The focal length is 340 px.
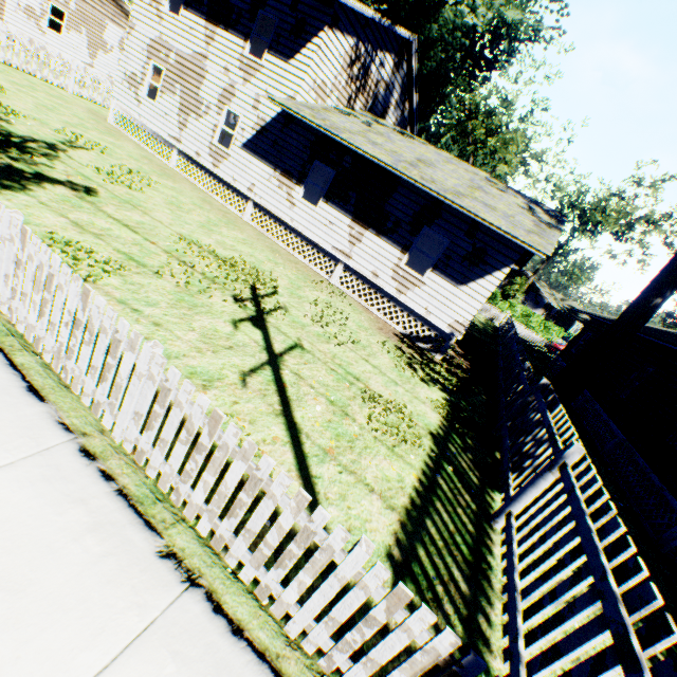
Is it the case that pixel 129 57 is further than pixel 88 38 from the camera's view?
No

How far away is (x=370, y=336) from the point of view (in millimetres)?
10562

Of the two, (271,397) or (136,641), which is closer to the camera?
(136,641)

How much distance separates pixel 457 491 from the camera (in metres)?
6.03

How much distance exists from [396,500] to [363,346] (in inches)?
199

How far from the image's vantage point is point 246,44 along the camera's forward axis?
13.4 meters

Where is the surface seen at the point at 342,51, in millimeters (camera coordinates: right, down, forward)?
(145, -11215, 13219)

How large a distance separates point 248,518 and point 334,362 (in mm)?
4518

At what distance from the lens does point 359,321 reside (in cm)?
1130

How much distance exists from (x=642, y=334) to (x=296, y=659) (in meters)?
16.5

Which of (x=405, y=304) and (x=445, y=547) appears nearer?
(x=445, y=547)

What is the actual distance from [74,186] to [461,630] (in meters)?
11.7

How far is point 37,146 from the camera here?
9.55 metres

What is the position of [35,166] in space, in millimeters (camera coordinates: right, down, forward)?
(-7463, -4233, 8336)

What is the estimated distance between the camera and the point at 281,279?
35.3ft

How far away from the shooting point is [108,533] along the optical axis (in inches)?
110

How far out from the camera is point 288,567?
279cm

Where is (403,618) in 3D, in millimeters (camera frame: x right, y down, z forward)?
(468, 2012, 2434)

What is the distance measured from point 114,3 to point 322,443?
119 ft

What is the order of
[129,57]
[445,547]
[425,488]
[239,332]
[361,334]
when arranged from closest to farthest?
[445,547], [425,488], [239,332], [361,334], [129,57]

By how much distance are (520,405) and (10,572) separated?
9.44 m

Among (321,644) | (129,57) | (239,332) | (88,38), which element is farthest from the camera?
(88,38)

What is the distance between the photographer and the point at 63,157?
9.93m
